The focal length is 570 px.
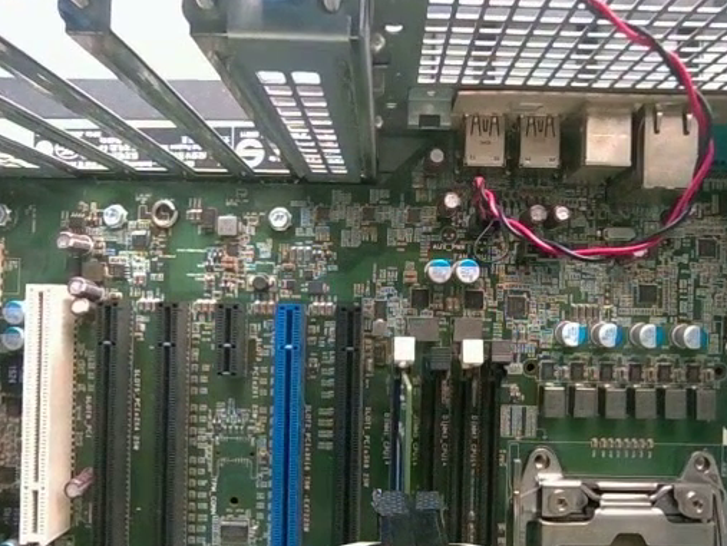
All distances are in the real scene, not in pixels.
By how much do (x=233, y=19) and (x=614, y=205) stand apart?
0.499 ft

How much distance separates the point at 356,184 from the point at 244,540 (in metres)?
0.13

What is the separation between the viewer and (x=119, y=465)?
19.3 cm

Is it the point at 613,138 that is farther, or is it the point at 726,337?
the point at 726,337

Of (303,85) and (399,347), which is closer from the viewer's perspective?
(303,85)

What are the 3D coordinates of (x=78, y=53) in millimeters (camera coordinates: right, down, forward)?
(-52, -40, 105)

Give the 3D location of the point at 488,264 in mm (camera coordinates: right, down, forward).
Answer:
(44, -3, 197)

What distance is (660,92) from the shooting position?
0.532ft

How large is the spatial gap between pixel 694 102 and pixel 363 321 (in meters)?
0.12

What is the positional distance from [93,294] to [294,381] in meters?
0.08

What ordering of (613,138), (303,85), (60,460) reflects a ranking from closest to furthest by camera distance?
(303,85)
(613,138)
(60,460)

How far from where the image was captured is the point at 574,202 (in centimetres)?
19.7

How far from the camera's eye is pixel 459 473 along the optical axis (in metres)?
0.19

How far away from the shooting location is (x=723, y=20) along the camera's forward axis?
121 mm

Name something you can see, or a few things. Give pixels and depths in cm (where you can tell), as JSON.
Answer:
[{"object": "white clips", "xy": [403, 356], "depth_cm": 17.8}, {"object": "processor socket", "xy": [627, 506], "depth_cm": 18.5}, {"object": "red-and-black cable", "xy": [597, 254]}, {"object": "motherboard", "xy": [237, 423], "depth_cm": 19.7}]

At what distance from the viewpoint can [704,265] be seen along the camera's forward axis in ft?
0.64

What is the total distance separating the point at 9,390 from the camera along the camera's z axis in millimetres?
198

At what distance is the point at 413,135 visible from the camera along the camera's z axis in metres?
0.19
